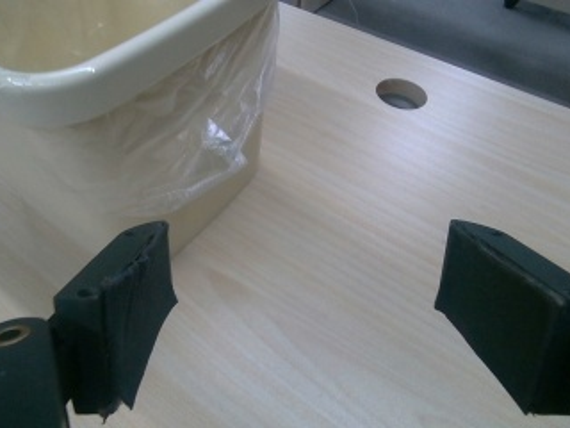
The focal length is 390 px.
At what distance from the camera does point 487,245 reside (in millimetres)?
84

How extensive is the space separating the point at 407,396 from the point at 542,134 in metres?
0.28

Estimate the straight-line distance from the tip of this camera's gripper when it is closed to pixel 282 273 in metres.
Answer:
0.14

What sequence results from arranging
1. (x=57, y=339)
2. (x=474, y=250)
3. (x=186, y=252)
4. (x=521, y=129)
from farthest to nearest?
(x=521, y=129)
(x=186, y=252)
(x=474, y=250)
(x=57, y=339)

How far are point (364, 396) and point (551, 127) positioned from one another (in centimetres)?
31.6

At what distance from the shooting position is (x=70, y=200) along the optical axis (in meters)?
0.19

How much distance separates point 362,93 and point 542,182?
172mm

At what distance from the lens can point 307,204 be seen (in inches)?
11.40

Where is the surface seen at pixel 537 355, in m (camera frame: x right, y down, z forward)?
(0.045, 0.025, 0.070)

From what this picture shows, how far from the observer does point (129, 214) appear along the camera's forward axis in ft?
0.60

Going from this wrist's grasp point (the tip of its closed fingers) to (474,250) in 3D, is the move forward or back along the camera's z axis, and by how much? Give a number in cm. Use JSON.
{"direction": "back", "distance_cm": 2.7}

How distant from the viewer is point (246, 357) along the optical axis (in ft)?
0.72

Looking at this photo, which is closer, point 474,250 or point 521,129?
point 474,250

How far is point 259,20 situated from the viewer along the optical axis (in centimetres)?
19.5

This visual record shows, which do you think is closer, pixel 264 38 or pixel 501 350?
pixel 501 350

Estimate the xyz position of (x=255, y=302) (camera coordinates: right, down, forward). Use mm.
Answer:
(-19, 55, 240)

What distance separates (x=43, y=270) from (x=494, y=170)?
34.8cm

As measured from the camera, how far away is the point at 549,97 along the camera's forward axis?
153.1cm

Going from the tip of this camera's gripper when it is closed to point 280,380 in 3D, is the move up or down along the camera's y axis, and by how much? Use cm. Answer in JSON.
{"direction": "down", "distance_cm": 8.6}

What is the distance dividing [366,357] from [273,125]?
0.670 feet

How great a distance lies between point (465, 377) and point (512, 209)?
14.5cm

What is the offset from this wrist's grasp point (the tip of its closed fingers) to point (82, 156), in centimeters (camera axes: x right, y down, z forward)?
(-8.4, -2.9, 3.6)

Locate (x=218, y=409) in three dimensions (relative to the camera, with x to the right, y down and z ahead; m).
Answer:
(-0.036, 0.103, 0.203)

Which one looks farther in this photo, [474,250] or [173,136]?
[173,136]

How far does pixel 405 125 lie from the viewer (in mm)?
353

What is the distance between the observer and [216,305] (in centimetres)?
23.7

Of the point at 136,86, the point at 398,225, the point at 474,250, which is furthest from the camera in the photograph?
the point at 398,225
